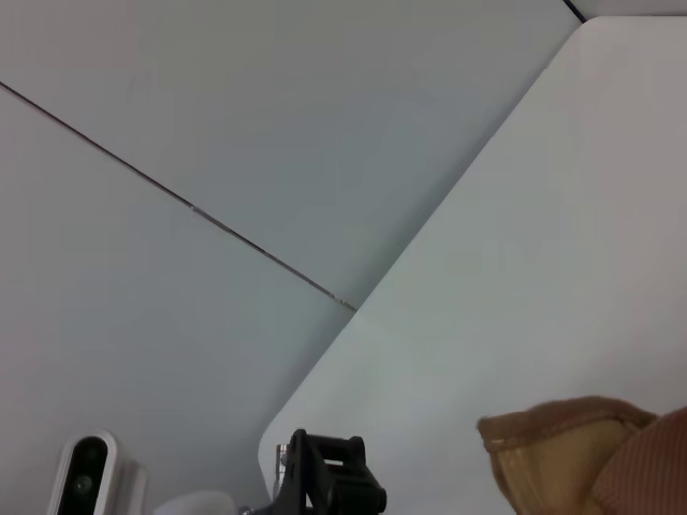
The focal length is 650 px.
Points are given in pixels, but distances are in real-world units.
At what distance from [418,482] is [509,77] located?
0.434 m

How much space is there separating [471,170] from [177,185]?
0.305m

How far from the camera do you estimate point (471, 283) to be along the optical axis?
1.960ft

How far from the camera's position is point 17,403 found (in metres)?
0.662

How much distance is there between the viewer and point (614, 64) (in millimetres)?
606

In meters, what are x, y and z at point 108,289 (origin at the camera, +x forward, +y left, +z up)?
(0.653, 0.241, -0.030)

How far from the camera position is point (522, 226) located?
58.3 centimetres

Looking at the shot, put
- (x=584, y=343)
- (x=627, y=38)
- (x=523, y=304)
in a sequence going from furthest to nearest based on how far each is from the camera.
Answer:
(x=627, y=38), (x=523, y=304), (x=584, y=343)

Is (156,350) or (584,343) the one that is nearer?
(584,343)

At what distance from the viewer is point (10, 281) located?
62.0 centimetres

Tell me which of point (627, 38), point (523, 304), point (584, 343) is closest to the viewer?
point (584, 343)

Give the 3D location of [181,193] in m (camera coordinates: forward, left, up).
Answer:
(0.644, 0.167, 0.065)

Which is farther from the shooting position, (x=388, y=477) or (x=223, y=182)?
(x=223, y=182)

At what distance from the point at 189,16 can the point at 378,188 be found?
0.254 meters

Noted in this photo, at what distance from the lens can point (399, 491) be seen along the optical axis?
0.532 metres

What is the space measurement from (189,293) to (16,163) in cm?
20.1

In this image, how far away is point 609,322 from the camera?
46.0 centimetres

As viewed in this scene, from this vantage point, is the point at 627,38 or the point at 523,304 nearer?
the point at 523,304

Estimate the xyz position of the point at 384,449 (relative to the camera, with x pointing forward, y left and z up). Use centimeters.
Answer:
(57.1, -3.0, -16.7)

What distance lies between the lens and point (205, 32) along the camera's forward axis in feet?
1.960

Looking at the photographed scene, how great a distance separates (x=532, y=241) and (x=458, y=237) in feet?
0.326

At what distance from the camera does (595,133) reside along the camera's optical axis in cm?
57.5

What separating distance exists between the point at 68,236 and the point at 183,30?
22.1 centimetres
